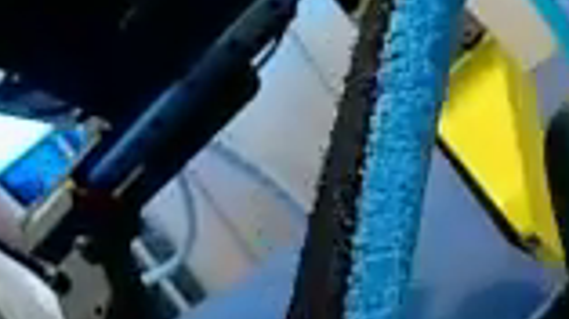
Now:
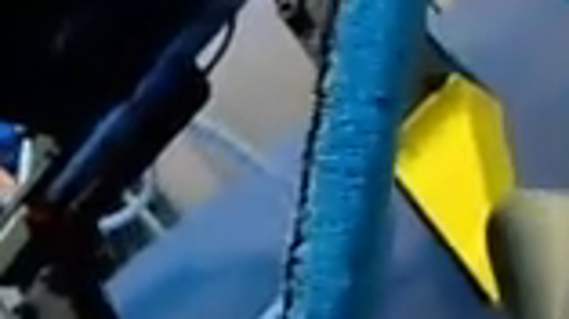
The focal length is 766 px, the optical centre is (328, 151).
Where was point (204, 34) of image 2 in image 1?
[259, 30]
